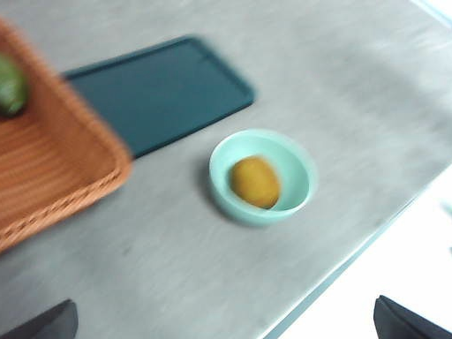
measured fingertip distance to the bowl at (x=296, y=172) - 38.3 centimetres
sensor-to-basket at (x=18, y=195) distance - 41.2 centimetres
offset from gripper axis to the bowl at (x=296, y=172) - right by 8.3 centimetres / down by 5.5 centimetres
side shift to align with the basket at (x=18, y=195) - left by 21.4 centimetres
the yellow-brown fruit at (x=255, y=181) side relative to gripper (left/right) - right
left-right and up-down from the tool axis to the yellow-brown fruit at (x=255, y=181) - right by 3.1 centimetres / down by 5.5 centimetres
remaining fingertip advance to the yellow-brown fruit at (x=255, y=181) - 33.2 centimetres
